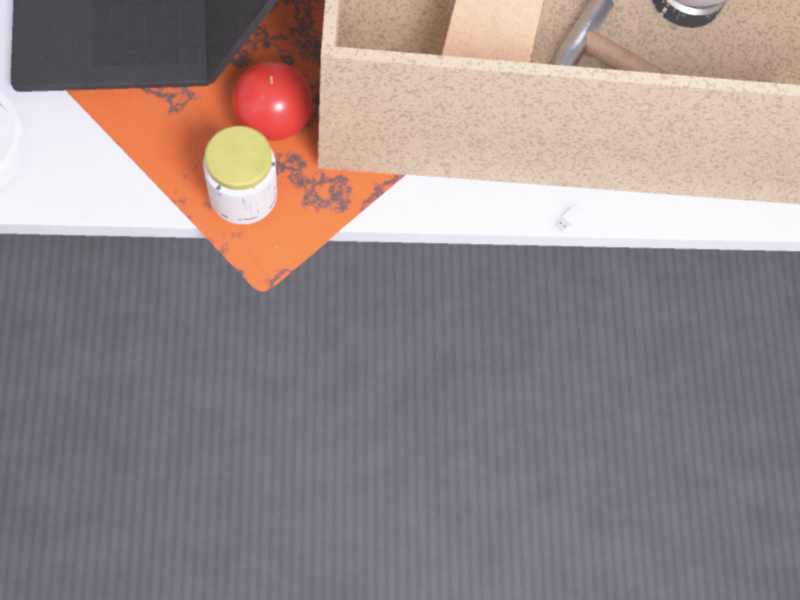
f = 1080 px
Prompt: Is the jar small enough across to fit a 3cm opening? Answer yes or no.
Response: No.

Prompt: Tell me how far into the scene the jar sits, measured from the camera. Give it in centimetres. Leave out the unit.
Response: 104.0

